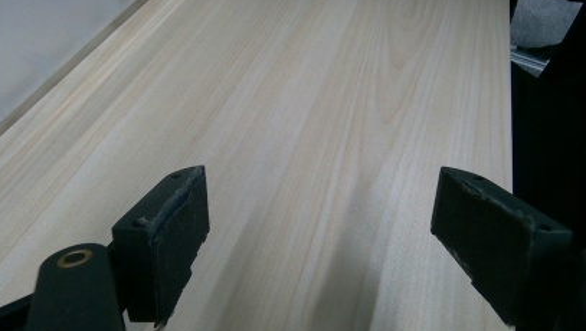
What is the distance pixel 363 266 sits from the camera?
126 mm

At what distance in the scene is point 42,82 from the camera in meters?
0.14

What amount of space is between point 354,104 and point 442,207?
89mm

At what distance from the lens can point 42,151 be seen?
0.14 m

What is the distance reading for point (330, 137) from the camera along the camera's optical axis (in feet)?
0.51

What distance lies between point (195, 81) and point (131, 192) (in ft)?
0.22

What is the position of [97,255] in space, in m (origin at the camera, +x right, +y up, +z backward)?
(-0.039, -0.018, -0.062)

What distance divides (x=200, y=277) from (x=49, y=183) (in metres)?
0.08

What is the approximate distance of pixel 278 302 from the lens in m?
0.12

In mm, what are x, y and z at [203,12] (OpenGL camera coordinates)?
(-55, 94, -190)

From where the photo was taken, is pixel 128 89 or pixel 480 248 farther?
pixel 128 89

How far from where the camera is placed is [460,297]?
0.406ft

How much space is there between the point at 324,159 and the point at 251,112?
4.4cm

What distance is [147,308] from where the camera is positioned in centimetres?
6.6

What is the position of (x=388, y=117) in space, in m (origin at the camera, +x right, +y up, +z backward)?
(0.050, 0.026, -0.165)

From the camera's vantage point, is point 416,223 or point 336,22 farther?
point 336,22

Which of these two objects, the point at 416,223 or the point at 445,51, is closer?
the point at 416,223

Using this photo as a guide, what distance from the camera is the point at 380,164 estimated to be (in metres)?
0.15

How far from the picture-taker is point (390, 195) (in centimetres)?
14.3

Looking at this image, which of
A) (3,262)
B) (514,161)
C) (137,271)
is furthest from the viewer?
(514,161)

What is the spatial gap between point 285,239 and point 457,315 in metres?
0.07

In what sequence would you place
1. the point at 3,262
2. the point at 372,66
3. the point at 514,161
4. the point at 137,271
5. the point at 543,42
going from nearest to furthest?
the point at 137,271 < the point at 3,262 < the point at 372,66 < the point at 514,161 < the point at 543,42
